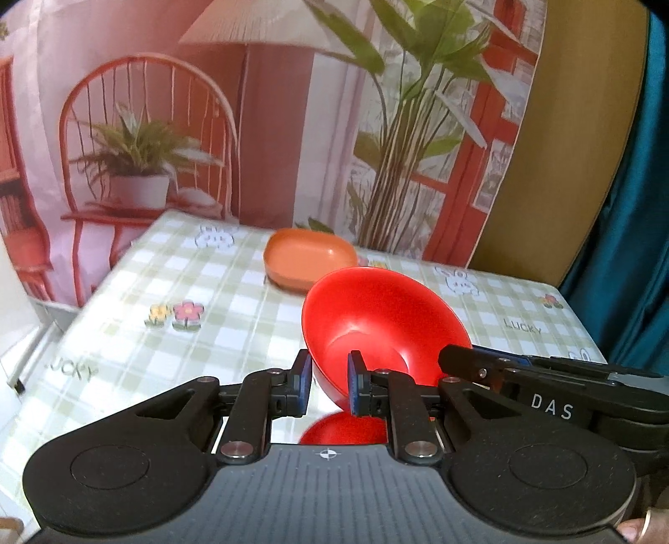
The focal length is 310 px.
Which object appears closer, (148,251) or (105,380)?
(105,380)

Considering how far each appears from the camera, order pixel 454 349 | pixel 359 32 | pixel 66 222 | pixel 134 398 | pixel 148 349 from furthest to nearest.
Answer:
1. pixel 66 222
2. pixel 359 32
3. pixel 148 349
4. pixel 134 398
5. pixel 454 349

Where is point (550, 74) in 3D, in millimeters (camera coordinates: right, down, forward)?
(444, -417, 400)

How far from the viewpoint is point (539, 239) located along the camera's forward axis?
2.019ft

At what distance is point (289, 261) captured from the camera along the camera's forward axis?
0.517 metres

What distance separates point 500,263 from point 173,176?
747 mm

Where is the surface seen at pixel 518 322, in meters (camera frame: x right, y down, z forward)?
(0.355, 0.073, 0.506)

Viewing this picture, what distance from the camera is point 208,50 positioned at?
0.378m

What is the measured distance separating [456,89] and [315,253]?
0.390 metres

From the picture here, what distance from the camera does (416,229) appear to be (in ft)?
2.051

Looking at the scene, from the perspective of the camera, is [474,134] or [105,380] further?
[474,134]

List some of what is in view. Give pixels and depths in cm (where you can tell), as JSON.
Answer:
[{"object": "red bowl", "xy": [376, 318], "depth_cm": 22.0}, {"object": "table", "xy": [217, 318], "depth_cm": 39.6}, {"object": "teal curtain", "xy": [639, 209]}, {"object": "orange plate", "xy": [309, 259], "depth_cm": 53.3}]

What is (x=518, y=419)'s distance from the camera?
0.061m

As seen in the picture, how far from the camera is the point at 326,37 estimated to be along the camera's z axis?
38.2 centimetres

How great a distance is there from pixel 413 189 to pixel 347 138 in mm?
162

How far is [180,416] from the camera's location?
0.235ft

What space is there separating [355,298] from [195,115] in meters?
0.470

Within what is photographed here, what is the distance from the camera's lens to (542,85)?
1.374ft
